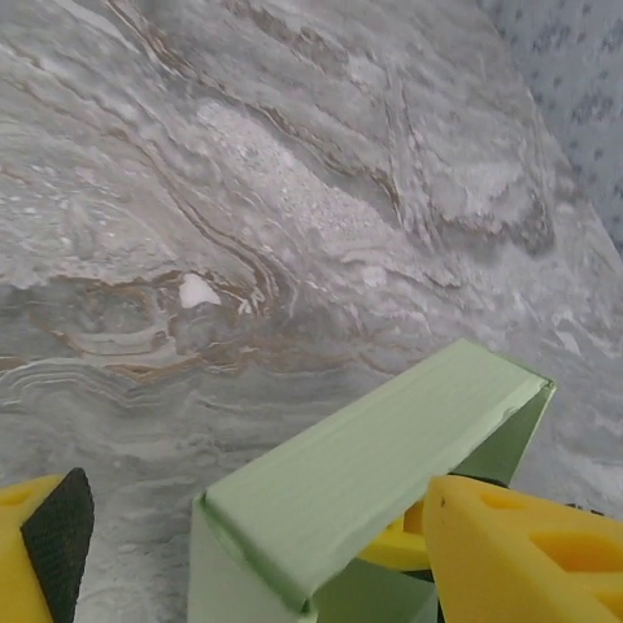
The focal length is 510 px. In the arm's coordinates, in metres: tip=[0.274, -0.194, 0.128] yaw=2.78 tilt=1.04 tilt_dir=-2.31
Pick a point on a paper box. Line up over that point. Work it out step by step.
Paper box: pixel (282, 528)
Where the gripper would land: (80, 539)
Gap right in the image ~ 0.025 m
Gap up in the image ~ 0.000 m
Image right, in the arm's axes = (cos(yaw), sin(yaw)) = (cos(2.78), sin(2.78)) = (-0.935, 0.354)
Image up, in the arm's axes = (-sin(yaw), cos(yaw)) = (-0.354, -0.935)
Move = gap right * image right + gap up * image up = 0.025 * (-0.935, 0.354) + 0.000 * (-0.354, -0.935) = (-0.023, 0.009) m
Goal = tip + move = (0.274, -0.194) + (-0.023, 0.009) = (0.251, -0.185) m
Length of the move = sqrt((-0.023)**2 + 0.009**2) = 0.025 m
Lined up already (within 0.02 m)? 0.025 >= 0.02, so no
